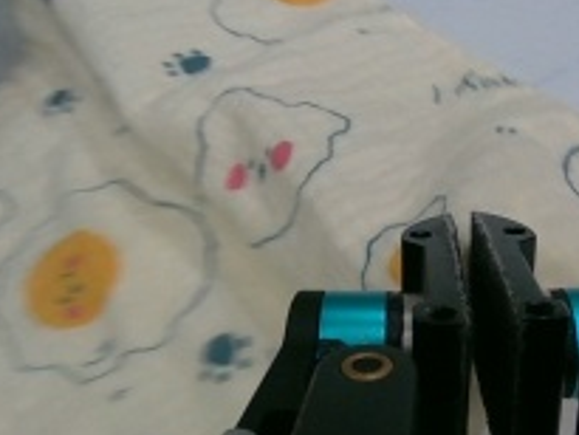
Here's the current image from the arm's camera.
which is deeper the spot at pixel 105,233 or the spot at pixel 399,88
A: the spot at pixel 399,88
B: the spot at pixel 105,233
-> B
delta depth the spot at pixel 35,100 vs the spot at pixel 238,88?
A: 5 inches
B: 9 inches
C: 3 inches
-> C
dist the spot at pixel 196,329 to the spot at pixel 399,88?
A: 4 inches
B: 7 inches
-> A
